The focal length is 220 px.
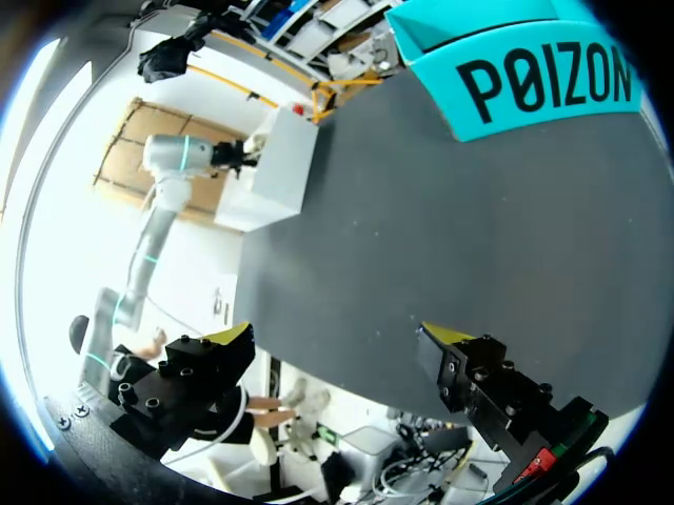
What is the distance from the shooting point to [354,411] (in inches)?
42.28

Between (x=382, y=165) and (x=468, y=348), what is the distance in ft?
1.20

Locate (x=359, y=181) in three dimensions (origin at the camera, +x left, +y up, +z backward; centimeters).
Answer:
(-4.3, 13.1, -41.5)

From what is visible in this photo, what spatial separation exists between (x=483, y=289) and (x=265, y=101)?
1.70 meters

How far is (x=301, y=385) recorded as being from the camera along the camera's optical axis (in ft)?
4.73

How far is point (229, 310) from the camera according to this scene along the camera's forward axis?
1181 mm

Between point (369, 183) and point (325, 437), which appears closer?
point (369, 183)

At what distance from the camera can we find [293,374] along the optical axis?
1.54 metres

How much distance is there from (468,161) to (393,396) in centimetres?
34.6

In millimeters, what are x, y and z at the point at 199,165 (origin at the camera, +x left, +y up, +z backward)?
(370, 226, -487)

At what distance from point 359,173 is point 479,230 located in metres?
0.26

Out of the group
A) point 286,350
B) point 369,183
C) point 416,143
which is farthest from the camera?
point 286,350

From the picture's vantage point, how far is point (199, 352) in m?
0.07

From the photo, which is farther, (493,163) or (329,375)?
(329,375)

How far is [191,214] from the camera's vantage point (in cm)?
125.5

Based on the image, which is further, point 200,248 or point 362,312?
point 200,248

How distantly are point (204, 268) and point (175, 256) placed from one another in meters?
0.24

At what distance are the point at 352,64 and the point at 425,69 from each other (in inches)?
93.18

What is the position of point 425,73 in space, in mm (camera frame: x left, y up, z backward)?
(-97, 193, -172)

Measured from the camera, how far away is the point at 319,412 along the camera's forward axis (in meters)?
1.26

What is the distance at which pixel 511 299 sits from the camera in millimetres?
186

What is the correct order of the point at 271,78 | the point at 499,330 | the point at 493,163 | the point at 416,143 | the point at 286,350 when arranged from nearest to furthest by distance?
1. the point at 499,330
2. the point at 493,163
3. the point at 416,143
4. the point at 286,350
5. the point at 271,78

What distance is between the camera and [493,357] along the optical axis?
6.3 centimetres
